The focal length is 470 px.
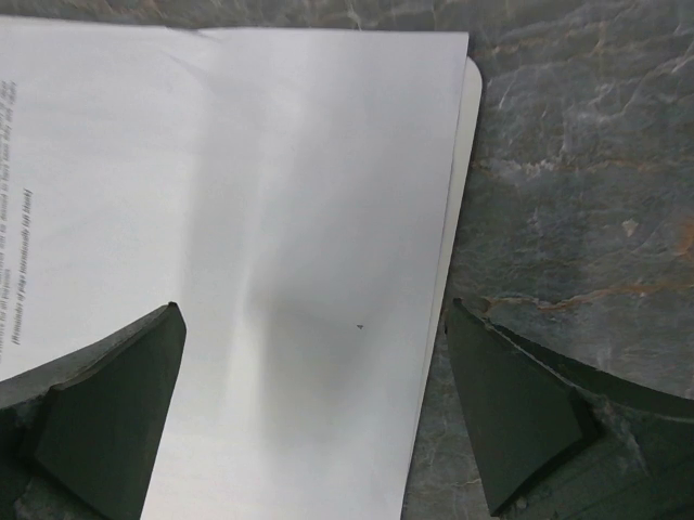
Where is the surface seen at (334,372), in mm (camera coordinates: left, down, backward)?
(5, 42, -174)

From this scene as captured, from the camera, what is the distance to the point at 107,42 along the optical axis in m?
0.186

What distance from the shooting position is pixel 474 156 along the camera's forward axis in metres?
0.164

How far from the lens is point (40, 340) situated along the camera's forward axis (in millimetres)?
195

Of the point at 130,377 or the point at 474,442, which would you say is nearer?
the point at 130,377

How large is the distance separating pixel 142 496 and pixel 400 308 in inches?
3.91

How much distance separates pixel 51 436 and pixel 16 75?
0.189 m

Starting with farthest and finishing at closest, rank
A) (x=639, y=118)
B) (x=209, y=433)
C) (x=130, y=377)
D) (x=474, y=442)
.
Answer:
(x=209, y=433), (x=639, y=118), (x=474, y=442), (x=130, y=377)

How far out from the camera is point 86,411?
0.084 meters

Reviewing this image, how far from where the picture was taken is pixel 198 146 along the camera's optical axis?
0.593 ft

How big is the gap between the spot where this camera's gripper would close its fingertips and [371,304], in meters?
0.030

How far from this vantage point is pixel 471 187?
16.5 cm

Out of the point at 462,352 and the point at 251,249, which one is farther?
the point at 251,249

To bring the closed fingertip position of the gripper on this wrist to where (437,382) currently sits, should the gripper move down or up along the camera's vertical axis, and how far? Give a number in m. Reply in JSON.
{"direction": "down", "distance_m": 0.026}

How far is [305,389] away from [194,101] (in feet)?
0.393

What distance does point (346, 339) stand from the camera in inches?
6.82

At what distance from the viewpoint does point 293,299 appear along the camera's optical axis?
176 millimetres

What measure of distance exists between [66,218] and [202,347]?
0.081m

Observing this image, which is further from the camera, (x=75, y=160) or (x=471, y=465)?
(x=75, y=160)

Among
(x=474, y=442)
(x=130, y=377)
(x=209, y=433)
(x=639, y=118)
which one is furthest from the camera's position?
(x=209, y=433)

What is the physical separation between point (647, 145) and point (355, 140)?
0.312 ft

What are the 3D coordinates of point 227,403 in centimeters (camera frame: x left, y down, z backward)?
(4.7, 5.7, -18.2)

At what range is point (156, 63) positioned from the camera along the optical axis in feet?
0.601

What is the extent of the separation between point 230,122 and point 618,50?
135 millimetres

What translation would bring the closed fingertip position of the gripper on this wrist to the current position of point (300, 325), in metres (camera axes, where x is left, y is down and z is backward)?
(0.007, 0.007, -0.027)

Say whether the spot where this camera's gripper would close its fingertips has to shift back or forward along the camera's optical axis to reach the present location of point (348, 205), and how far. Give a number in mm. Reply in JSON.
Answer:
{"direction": "forward", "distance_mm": 23}

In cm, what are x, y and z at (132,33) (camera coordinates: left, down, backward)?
(8.7, -9.2, -18.5)
